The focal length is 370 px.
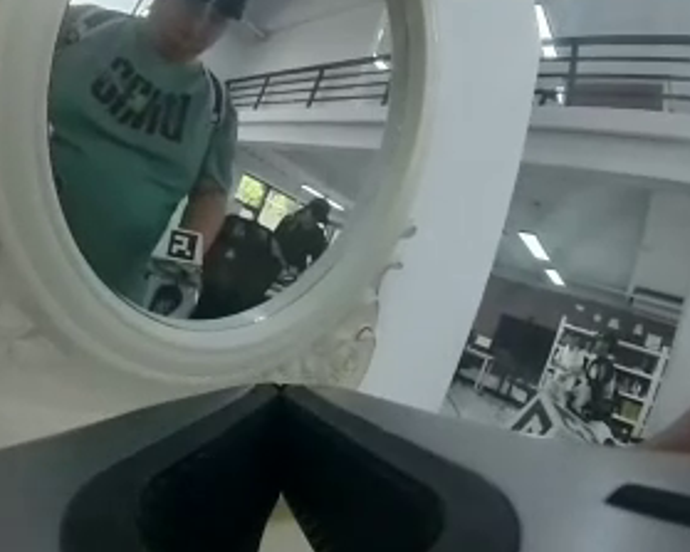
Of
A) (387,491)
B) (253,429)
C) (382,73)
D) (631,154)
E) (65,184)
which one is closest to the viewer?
(387,491)

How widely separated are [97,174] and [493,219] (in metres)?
0.868

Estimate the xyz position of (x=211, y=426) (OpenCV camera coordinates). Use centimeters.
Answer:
(-2.9, 3.6, 8.2)

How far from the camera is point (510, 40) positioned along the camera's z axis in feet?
2.487

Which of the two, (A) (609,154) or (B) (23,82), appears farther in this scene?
(A) (609,154)

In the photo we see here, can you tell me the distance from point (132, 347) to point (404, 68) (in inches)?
18.60

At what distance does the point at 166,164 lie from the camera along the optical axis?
0.980ft

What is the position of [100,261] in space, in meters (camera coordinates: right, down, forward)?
(-0.201, -0.006, 0.270)

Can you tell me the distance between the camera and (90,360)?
0.910ft

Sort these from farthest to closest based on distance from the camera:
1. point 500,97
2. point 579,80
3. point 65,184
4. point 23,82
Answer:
point 579,80 > point 500,97 > point 65,184 > point 23,82

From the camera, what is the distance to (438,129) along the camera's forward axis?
1.858ft

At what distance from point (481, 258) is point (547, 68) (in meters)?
2.992

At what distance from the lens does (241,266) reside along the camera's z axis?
40.0 centimetres

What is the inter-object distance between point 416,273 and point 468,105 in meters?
0.326

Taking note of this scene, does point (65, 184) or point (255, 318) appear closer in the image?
point (65, 184)

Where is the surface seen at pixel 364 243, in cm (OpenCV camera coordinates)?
(2.7, -4.3, 50.9)

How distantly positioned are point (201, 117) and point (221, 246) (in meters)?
0.135

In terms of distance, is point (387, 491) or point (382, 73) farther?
point (382, 73)

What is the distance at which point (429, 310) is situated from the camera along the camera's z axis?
73.7 centimetres

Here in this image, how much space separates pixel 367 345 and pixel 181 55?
0.473m

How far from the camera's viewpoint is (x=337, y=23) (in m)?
0.383

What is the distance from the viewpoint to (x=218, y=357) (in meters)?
0.368

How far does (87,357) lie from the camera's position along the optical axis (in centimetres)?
27.5
